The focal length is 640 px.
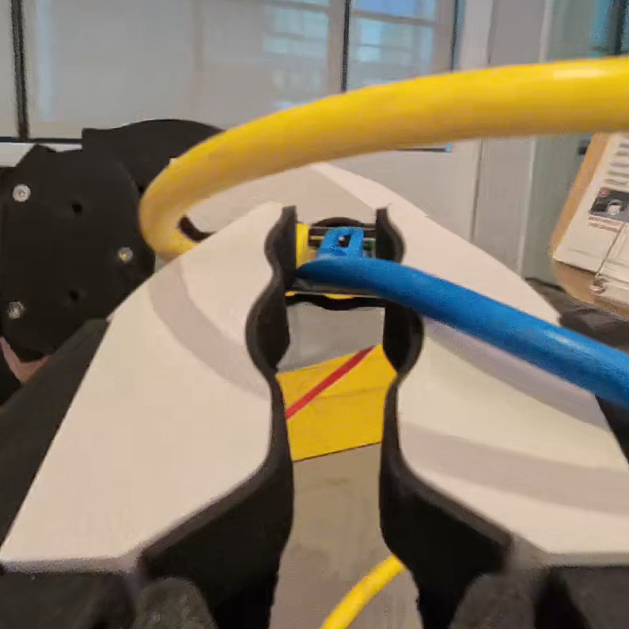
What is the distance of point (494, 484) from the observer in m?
0.07

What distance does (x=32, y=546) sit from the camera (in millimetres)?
69

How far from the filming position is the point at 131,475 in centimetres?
7.5

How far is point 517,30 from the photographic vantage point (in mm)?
3312

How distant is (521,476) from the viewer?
73mm

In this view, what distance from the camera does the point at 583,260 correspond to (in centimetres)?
47.3

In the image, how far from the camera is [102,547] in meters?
0.07

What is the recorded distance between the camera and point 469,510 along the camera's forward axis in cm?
7.0
